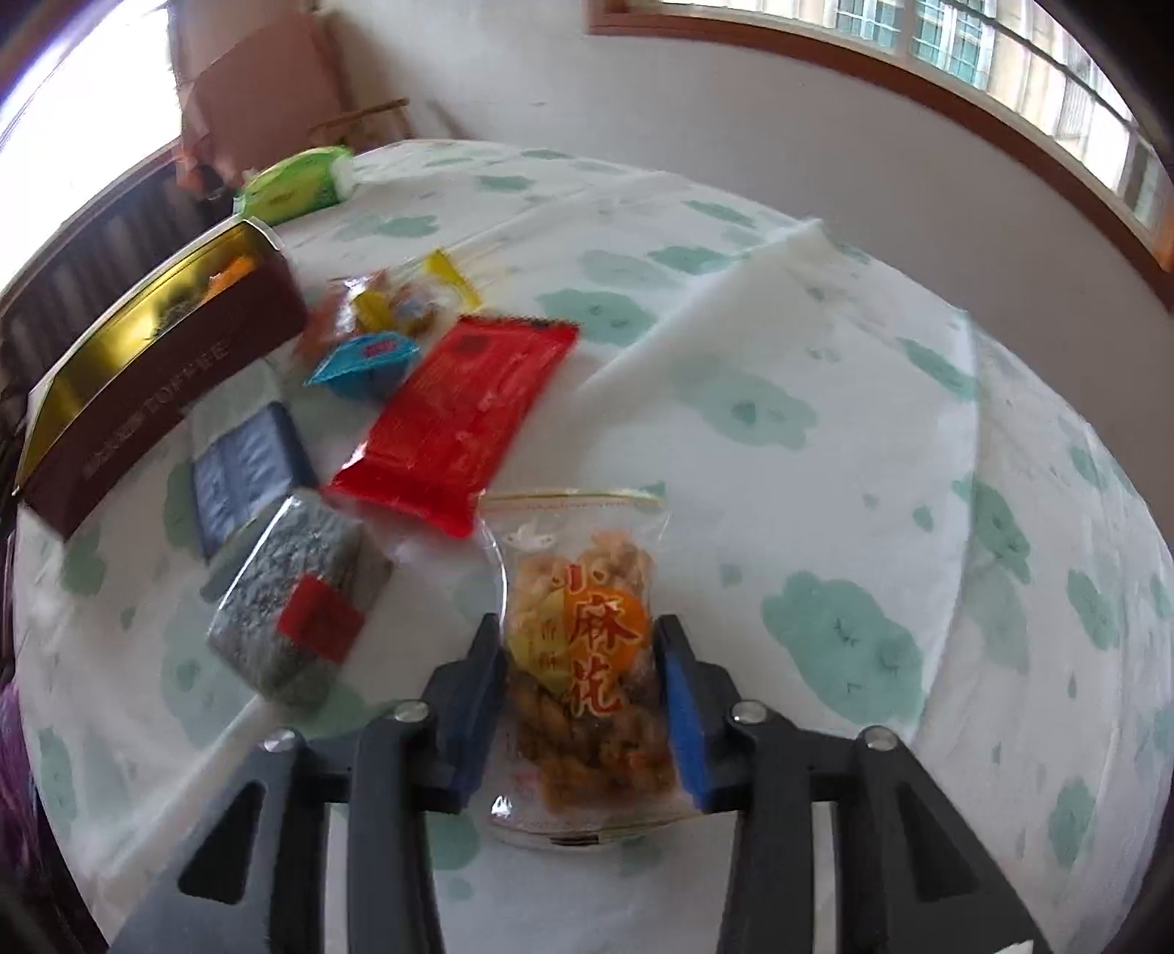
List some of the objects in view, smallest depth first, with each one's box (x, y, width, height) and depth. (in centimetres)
1. blue candy wrapper: [193, 402, 124, 156]; 14.3 cm
2. blue candy wrapper: [307, 332, 112, 69]; 14.9 cm
3. red snack package: [328, 316, 250, 221]; 15.0 cm
4. green plastic package: [234, 146, 120, 80]; 31.5 cm

